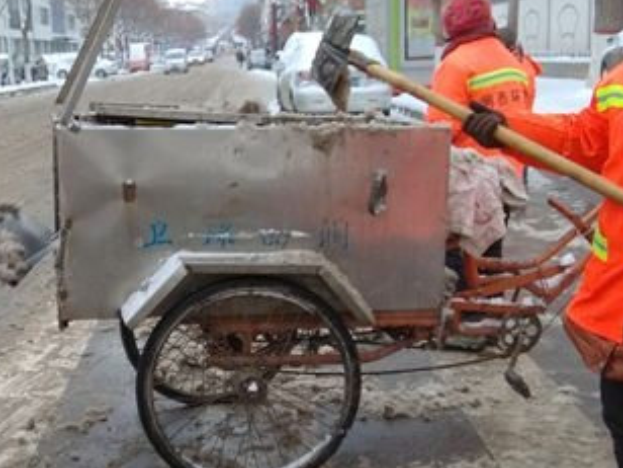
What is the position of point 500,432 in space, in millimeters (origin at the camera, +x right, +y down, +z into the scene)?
(814, 863, 4746)

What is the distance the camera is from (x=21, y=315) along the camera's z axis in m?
6.85

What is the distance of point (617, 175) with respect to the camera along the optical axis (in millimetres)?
3243

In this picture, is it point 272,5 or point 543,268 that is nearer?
point 543,268

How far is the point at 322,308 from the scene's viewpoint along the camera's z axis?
13.3 feet

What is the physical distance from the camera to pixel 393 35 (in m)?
31.7

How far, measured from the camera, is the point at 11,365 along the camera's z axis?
572 cm

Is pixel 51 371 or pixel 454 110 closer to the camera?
pixel 454 110

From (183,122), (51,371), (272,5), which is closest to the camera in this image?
(183,122)

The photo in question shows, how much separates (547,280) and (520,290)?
0.40 feet

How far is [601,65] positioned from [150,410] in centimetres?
1715

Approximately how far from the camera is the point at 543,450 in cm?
455

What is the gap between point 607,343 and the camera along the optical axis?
10.6 feet

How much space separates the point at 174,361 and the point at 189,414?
22 centimetres

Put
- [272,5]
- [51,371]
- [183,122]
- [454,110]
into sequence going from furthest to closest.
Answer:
[272,5]
[51,371]
[183,122]
[454,110]

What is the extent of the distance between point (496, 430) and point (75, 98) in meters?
2.30

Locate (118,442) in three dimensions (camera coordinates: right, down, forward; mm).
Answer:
(-838, 905, 4581)

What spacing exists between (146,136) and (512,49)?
111 inches

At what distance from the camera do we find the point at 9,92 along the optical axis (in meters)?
48.9

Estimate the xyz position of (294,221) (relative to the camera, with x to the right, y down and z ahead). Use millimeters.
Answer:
(-67, -43, 4015)

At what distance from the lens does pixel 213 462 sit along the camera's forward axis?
4158 mm

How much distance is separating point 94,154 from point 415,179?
1.19m
